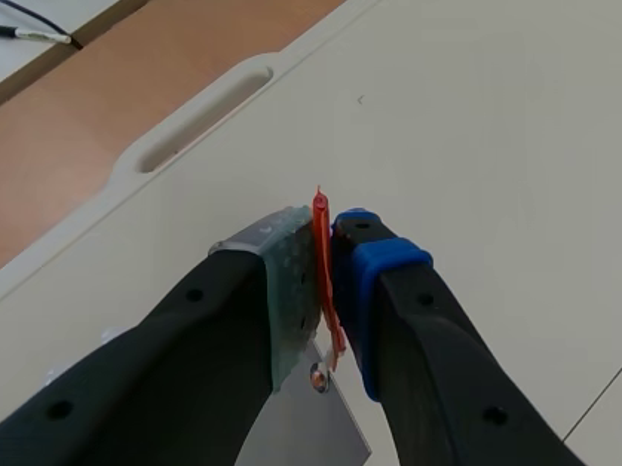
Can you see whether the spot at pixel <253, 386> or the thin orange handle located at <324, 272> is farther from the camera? The thin orange handle located at <324, 272> is the more distant one.
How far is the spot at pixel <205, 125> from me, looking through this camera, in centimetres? About 37.7 cm from the camera.
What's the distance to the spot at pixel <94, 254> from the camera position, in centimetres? The camera is 33.7 cm from the spot at pixel <94, 254>.
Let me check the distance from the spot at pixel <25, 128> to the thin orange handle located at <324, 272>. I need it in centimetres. Estimated: 73.1 cm.
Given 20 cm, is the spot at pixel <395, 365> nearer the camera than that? Yep
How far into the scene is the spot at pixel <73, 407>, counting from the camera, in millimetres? The depth is 68 mm.
